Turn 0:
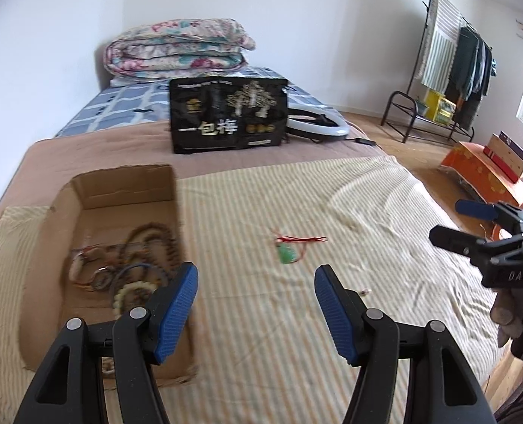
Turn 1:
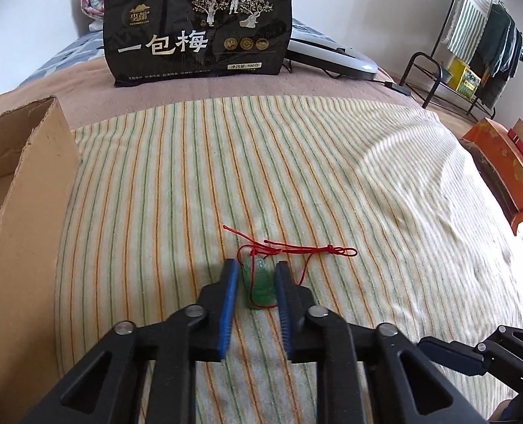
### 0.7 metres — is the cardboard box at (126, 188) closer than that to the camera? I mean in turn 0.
yep

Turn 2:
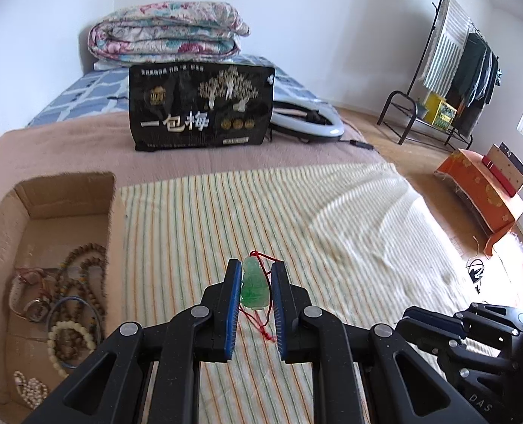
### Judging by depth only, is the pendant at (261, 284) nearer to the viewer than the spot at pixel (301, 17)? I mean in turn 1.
yep

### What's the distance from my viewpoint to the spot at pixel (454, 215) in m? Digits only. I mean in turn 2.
1.052

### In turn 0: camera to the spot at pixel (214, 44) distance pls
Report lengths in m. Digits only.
0.876

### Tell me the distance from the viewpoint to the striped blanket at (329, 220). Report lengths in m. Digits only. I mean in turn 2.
0.312

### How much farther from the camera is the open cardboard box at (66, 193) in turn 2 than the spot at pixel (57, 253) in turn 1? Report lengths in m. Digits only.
0.098

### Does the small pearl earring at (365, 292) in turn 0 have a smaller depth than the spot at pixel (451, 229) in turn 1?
nope

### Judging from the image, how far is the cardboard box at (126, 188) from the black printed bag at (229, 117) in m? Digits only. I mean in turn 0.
0.238

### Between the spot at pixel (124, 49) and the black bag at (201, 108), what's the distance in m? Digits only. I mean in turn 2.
0.813

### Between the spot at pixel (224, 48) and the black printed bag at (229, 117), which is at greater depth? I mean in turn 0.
spot at pixel (224, 48)

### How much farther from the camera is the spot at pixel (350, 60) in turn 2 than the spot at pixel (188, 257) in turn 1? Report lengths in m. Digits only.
1.356

